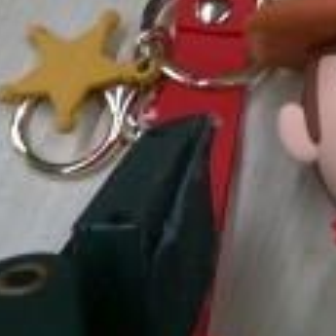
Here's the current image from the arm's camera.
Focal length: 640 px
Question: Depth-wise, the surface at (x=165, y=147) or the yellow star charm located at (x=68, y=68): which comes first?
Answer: the surface at (x=165, y=147)

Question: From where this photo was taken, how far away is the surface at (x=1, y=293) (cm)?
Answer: 6.8 centimeters

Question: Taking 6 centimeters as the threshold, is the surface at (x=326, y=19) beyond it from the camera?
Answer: yes

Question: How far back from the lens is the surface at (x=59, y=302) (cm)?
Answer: 6.6 centimeters

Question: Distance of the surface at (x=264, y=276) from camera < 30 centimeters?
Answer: yes

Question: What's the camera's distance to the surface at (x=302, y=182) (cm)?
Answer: 12.6 centimeters

